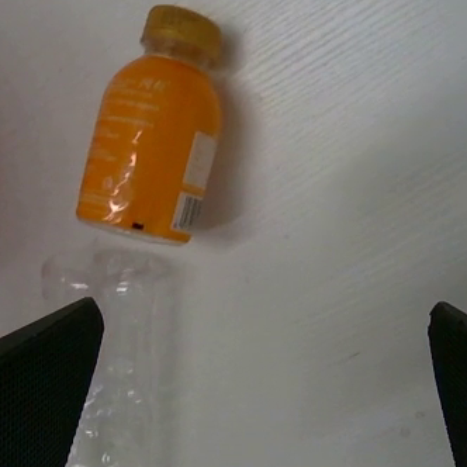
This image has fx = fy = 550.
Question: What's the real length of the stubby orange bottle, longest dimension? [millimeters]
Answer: 114

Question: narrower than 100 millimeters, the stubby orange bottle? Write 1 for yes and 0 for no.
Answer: 1

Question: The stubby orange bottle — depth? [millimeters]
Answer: 264

